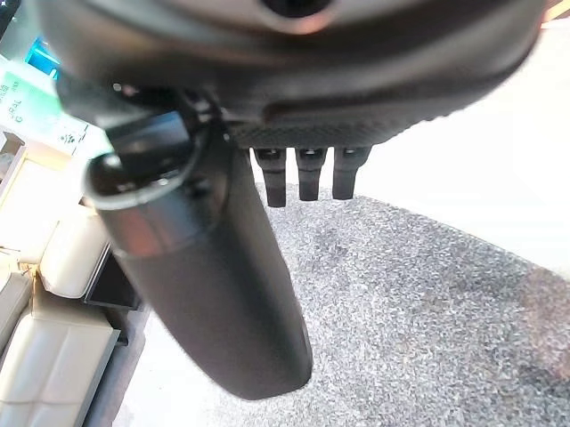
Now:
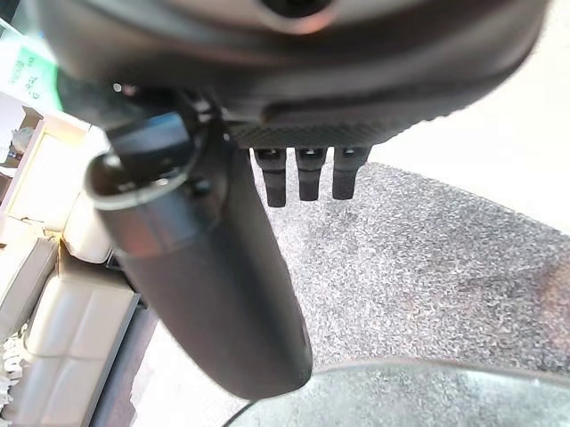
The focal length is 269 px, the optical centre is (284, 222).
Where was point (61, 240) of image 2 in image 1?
[37, 273]
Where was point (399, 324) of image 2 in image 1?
[396, 368]
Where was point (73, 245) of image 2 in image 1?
[49, 279]
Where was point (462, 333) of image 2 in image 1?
[462, 379]
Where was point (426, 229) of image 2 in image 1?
[417, 266]
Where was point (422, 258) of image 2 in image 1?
[415, 297]
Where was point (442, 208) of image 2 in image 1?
[432, 245]
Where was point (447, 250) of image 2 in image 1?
[440, 289]
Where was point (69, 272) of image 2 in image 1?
[43, 309]
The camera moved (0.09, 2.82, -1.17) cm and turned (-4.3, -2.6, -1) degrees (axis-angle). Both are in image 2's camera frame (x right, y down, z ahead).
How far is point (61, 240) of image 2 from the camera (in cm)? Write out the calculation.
Match in image 1: (37, 273)
Lens distortion: small
Corrected for the turn = (37, 273) rotated by (4.3, 2.6, 1) degrees = (60, 247)
Disparity in y = 247 - 240 = 7 px, too small to triangulate
Depth by eye ~ 106.3 cm
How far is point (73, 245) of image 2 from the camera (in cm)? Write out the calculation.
Match in image 1: (49, 279)
Lens distortion: small
Corrected for the turn = (49, 279) rotated by (4.3, 2.6, 1) degrees = (72, 253)
Disparity in y = 253 - 245 = 8 px, too small to triangulate
Depth by eye ~ 92.8 cm
